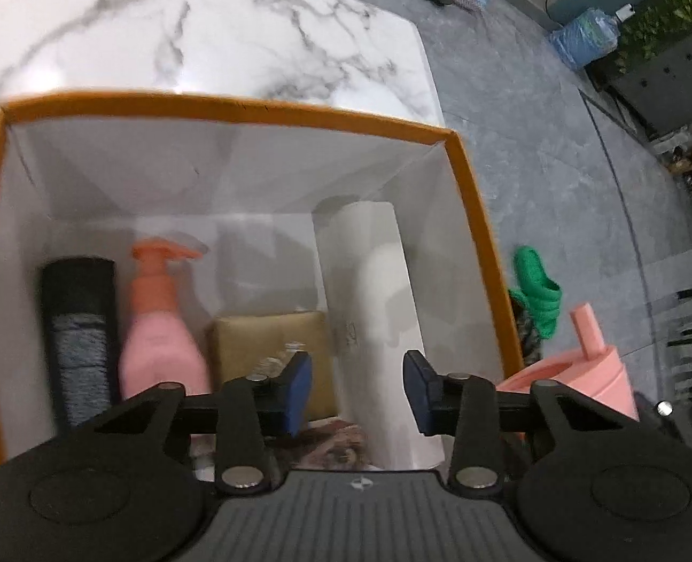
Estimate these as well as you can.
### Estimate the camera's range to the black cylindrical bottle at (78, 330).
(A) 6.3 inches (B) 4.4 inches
(A)

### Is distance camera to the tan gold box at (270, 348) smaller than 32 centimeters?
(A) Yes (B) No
(A)

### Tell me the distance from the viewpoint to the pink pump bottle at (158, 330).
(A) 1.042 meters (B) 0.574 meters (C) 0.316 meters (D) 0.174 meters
(D)

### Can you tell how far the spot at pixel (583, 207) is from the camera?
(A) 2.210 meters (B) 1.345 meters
(B)

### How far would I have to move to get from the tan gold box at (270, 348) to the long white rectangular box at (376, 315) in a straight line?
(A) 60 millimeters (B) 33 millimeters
(A)

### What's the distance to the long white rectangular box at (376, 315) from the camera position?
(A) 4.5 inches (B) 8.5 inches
(B)

